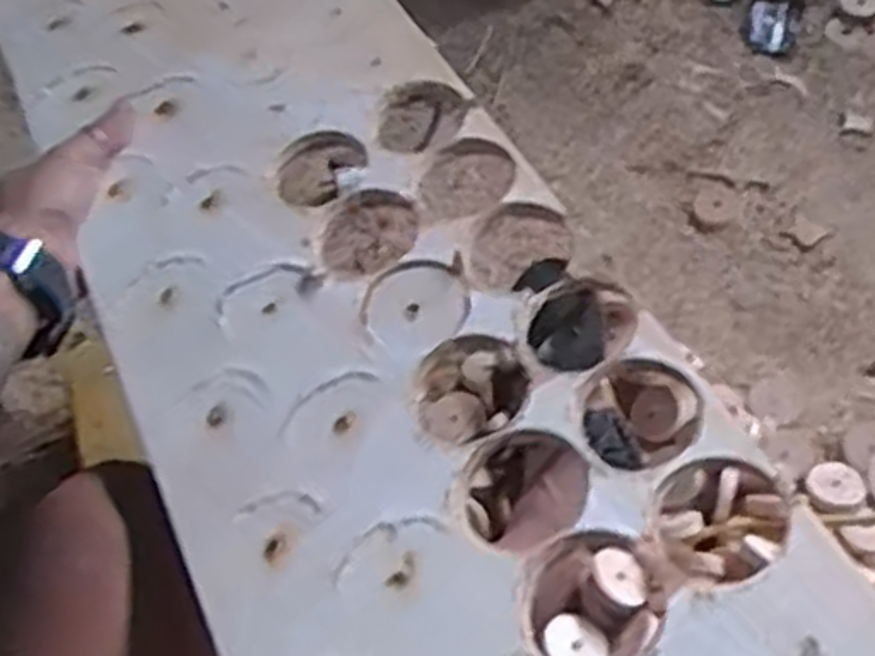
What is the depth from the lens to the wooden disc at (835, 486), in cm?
95.7
